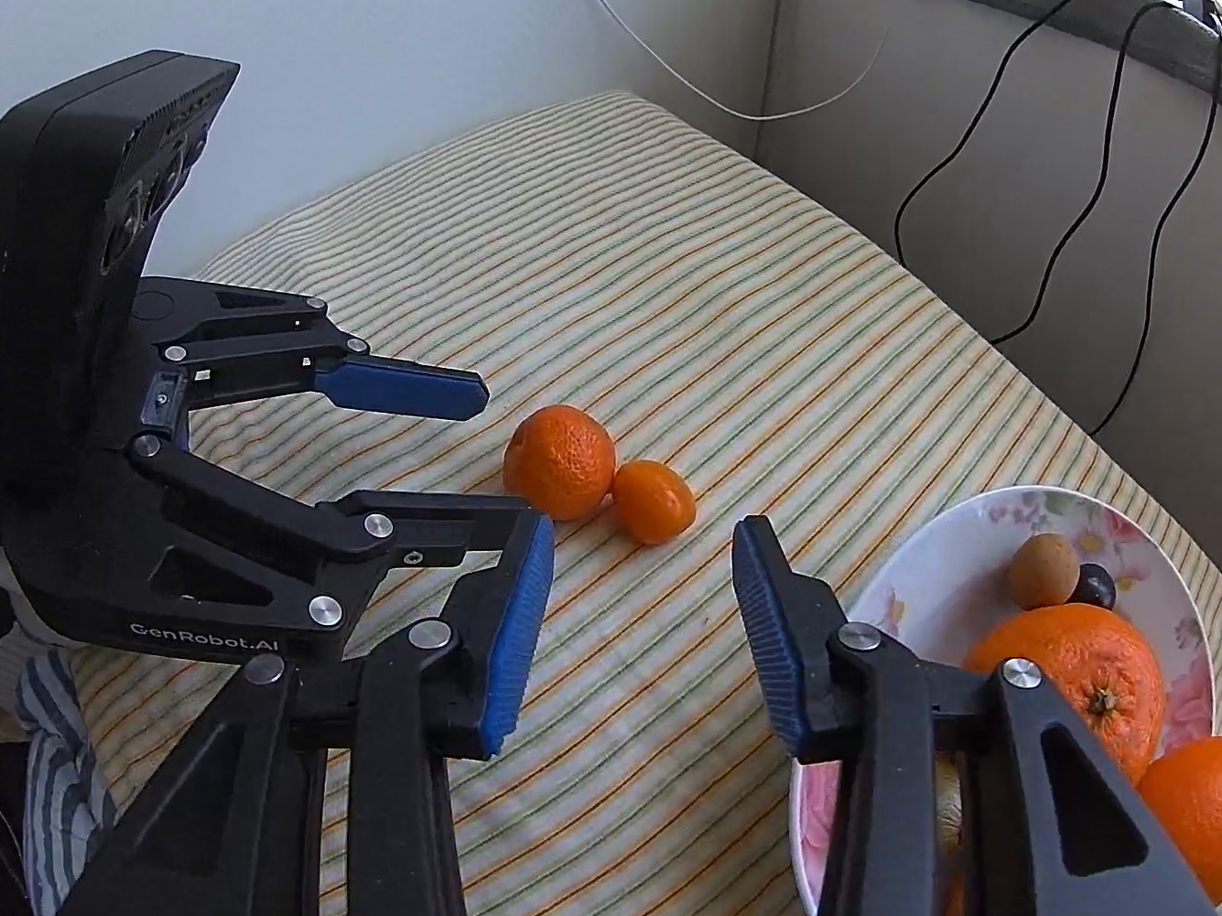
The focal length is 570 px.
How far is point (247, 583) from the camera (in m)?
0.09
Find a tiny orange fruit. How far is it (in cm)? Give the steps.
Pixel: (651, 495)
Edges: (633, 461), (671, 538)
Apparent size = √((671 - 633)² + (538 - 461)²) = 86 px
Actual size ≈ 2.7 cm
Depth = focal length × actual size / apparent size = 570 × 2.7 / 86 = 17.9 cm
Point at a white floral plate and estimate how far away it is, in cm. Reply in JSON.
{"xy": [935, 598], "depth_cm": 14.8}
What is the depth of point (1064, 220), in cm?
28.4
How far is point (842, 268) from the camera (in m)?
0.26
